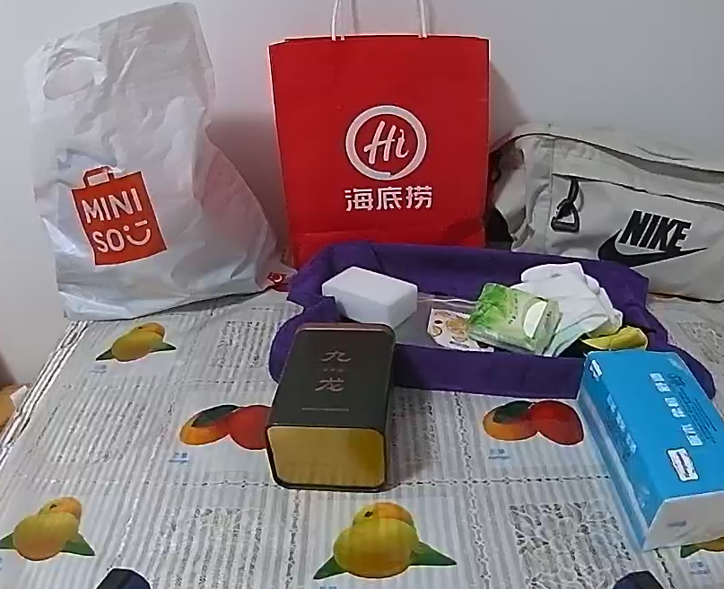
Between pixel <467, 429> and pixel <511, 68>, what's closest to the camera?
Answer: pixel <467, 429>
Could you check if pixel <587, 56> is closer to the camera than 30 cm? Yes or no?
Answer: No
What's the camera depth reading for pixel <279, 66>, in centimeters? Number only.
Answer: 54.0
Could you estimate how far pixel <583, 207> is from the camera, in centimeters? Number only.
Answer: 59.2
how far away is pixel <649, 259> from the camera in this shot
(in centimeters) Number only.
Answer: 58.8
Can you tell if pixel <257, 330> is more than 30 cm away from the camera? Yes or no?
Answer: Yes
